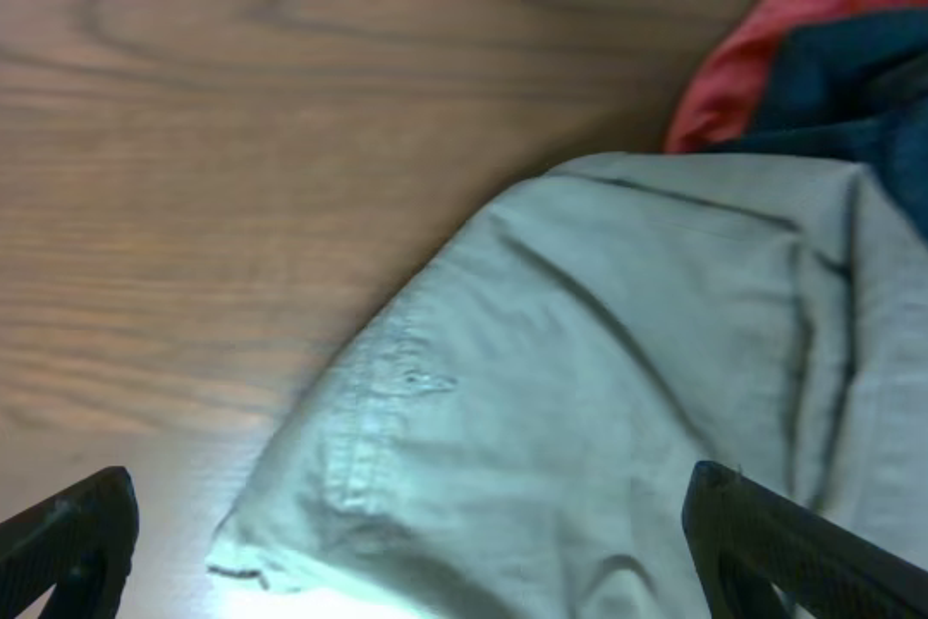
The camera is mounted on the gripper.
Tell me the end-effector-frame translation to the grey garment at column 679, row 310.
Right 12.0 cm, down 3.2 cm, forward 15.2 cm.
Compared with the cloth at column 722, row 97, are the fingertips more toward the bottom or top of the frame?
Bottom.
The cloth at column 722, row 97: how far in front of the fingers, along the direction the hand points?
22.5 cm.
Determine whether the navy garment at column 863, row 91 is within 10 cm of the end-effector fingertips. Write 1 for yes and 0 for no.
0
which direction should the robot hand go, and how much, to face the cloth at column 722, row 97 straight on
Right 15.7 cm, up 5.2 cm.
